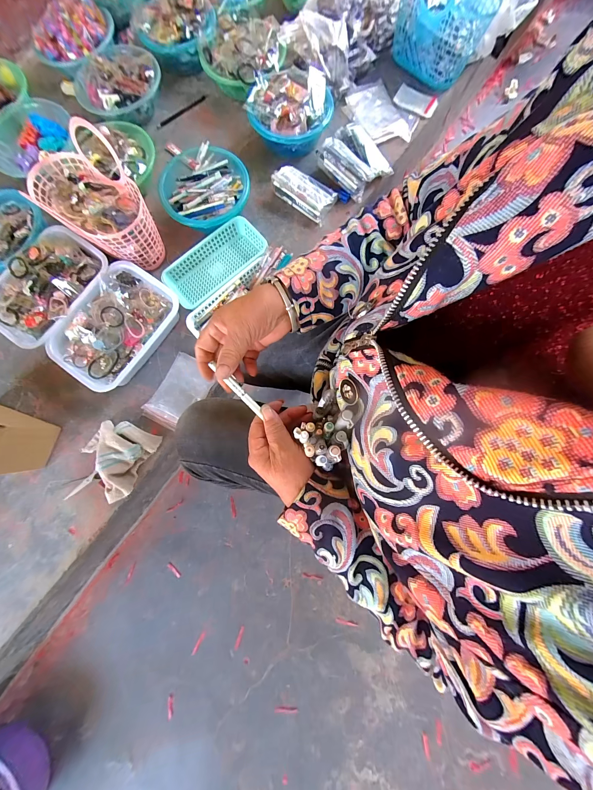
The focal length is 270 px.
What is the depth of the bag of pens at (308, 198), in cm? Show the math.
Edge pixels: (272, 173), (328, 210)
True size ≈ 18.2 cm
Size in pixels = sqrt((328 - 272)^2 + (210 - 173)^2) = 67 px
Distance from the camera = focal length * true size / size in pixels = 270 * 18.2 / 67 = 73.3 cm
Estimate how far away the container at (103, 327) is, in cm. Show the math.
Edge pixels: (156, 278), (73, 377)
True size ≈ 31.8 cm
Size in pixels = sqrt((156 - 73)^2 + (377 - 278)^2) = 129 px
Distance from the camera = focal length * true size / size in pixels = 270 * 31.8 / 129 = 66.6 cm
